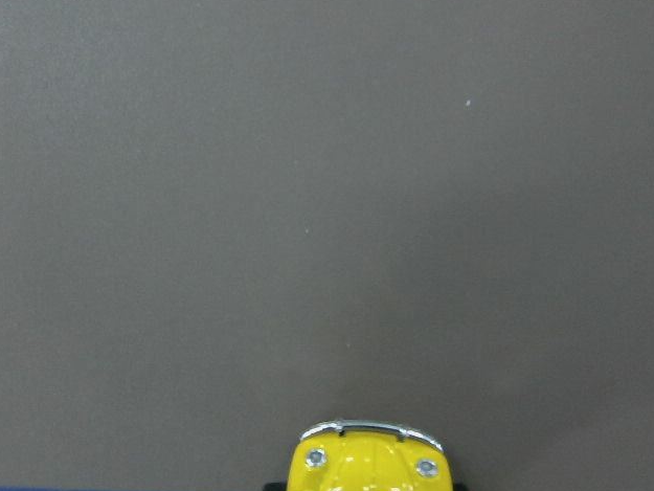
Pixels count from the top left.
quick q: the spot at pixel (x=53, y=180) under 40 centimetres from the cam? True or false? True
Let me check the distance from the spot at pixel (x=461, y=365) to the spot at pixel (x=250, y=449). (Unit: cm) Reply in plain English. Roughly 7.7 centimetres in a straight line.
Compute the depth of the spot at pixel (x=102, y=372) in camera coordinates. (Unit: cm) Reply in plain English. 16.5 centimetres.
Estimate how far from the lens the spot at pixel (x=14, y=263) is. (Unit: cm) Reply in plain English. Roughly 16.8 centimetres.
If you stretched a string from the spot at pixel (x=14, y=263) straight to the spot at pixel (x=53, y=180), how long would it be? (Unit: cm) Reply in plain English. 3.2 centimetres
